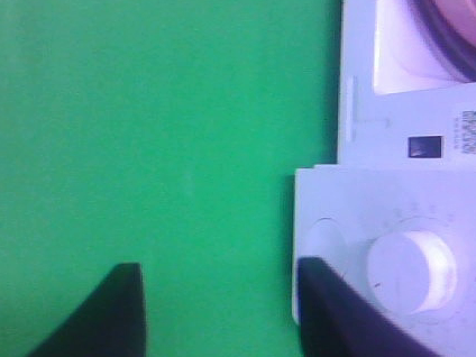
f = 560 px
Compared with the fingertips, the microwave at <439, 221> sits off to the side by 104 millimetres to the right.
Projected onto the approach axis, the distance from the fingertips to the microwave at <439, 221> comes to 124 millimetres.
